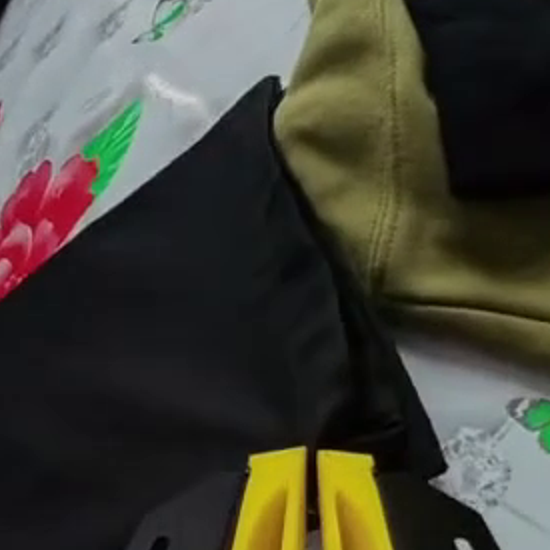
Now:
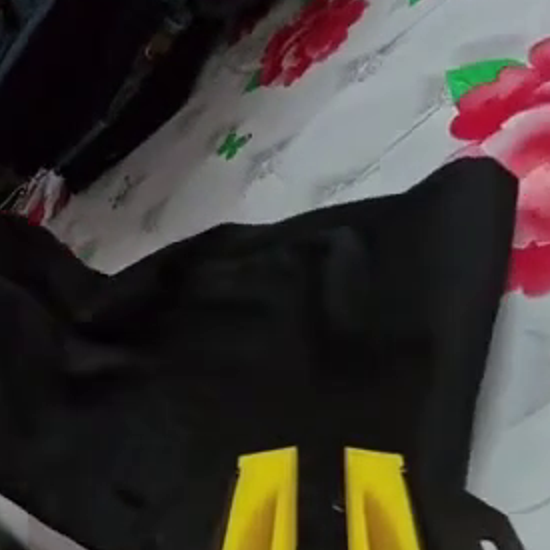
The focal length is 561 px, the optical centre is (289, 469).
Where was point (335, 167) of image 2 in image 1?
out of view
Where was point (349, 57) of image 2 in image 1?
out of view
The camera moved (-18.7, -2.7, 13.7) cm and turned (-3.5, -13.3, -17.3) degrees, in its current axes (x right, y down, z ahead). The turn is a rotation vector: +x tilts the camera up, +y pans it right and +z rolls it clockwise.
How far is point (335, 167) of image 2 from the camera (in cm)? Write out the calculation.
Match in image 1: out of view, so can't triangulate
Depth by eye: about 32.7 cm
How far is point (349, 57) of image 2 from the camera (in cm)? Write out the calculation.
Match in image 1: out of view, so can't triangulate
Depth by eye: about 34.8 cm
